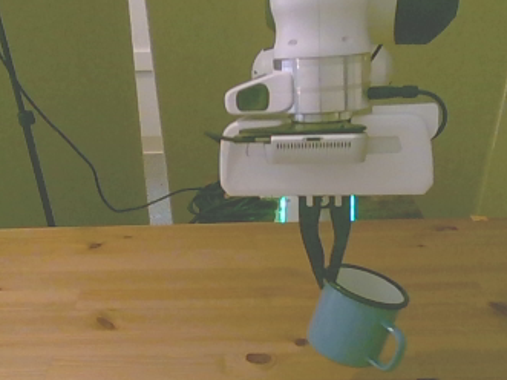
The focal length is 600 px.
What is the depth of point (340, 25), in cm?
49.8
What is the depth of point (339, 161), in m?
0.555
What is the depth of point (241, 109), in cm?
54.6
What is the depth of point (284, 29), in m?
0.516
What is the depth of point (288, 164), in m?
0.568
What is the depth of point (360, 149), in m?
0.549
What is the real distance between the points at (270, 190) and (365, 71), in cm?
13.7
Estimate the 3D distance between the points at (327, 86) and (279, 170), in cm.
9.4
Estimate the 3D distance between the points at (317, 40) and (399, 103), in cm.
9.6
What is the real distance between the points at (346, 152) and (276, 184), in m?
0.073
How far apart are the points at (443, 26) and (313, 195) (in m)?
0.200
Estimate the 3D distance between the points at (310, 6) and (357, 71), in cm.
6.7
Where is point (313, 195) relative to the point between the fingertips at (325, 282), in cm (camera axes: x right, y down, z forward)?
-1.8, -8.5, -4.1
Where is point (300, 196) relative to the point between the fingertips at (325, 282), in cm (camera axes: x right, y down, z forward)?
-3.0, -8.4, -3.7
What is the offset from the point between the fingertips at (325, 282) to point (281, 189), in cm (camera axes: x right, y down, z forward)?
-4.9, -9.1, -4.2
